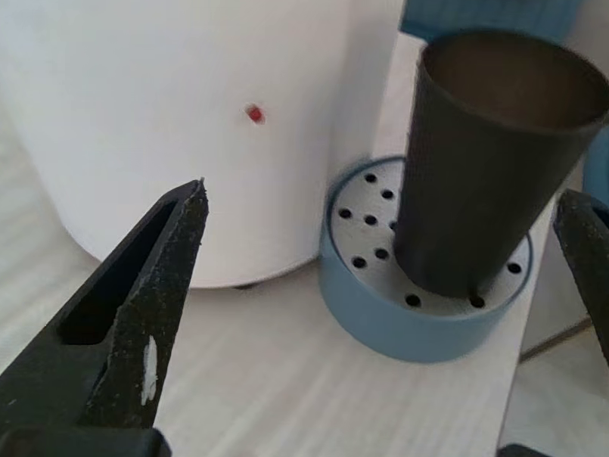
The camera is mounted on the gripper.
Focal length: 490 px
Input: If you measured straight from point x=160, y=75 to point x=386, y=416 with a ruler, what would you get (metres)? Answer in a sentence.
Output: Taking depth into account, point x=160, y=75 and point x=386, y=416 are 0.201 m apart.
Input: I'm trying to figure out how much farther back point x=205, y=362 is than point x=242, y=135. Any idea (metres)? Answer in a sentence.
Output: The additional distance from the camera to point x=205, y=362, beyond point x=242, y=135, is 0.074 m.
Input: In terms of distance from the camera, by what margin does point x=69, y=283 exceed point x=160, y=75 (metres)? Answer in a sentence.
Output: Subtracting the depth of point x=160, y=75 from that of point x=69, y=283 gives 0.132 m.
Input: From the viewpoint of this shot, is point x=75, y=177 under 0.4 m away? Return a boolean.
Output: true
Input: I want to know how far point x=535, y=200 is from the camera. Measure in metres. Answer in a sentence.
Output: The distance from the camera to point x=535, y=200 is 0.199 m.
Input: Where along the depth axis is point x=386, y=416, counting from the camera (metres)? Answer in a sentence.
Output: The image puts point x=386, y=416 at a depth of 0.265 m.
